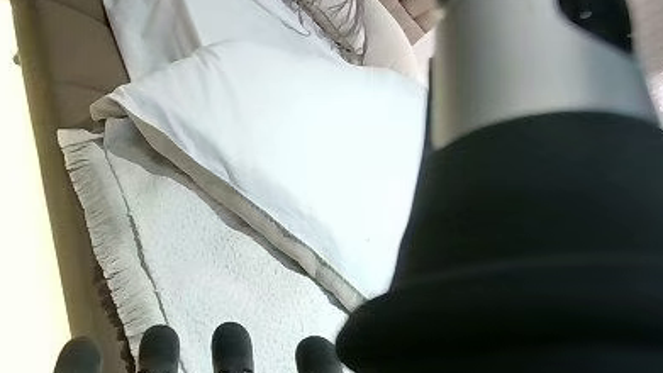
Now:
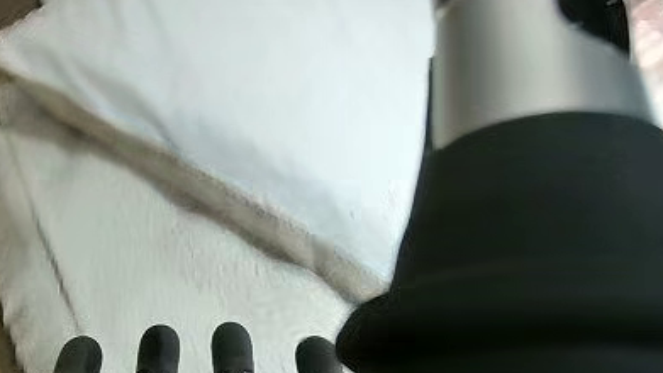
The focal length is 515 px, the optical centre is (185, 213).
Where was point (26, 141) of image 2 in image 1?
[120, 159]
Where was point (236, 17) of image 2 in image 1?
[280, 103]
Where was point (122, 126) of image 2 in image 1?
[200, 163]
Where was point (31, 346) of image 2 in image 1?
[121, 300]
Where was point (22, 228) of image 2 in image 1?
[118, 220]
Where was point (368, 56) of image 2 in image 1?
[360, 144]
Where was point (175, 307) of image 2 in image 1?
[223, 289]
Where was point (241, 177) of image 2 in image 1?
[276, 211]
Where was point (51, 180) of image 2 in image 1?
[141, 191]
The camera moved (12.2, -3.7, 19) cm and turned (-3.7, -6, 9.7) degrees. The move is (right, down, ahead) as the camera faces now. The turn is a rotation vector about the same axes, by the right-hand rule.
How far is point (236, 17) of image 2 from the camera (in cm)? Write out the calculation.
In image 1: (280, 103)
Lens distortion: small
Without the rotation = (280, 103) rotated by (3.7, 6, -9.7) degrees = (315, 45)
Parallax in x = 315 − 236 = 79 px
Pixels from centre = 315 − 185 = 130 px
Depth = (focal length × move right − pixels from centre × move ahead) / parallax = (515 × 12.2 − 130 × 19) / 79 = (6283 − 2470) / 79 = 3813 / 79 = 48.3 cm
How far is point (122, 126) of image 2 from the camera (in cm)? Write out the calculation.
In image 1: (200, 163)
Lens distortion: small
Without the rotation = (200, 163) rotated by (3.7, 6, -9.7) degrees = (243, 122)
Parallax in x = 243 − 122 = 121 px
Pixels from centre = 243 − 185 = 58 px
Depth = (focal length × move right − pixels from centre × move ahead) / parallax = (515 × 12.2 − 58 × 19) / 121 = (6283 − 1102) / 121 = 5181 / 121 = 42.8 cm
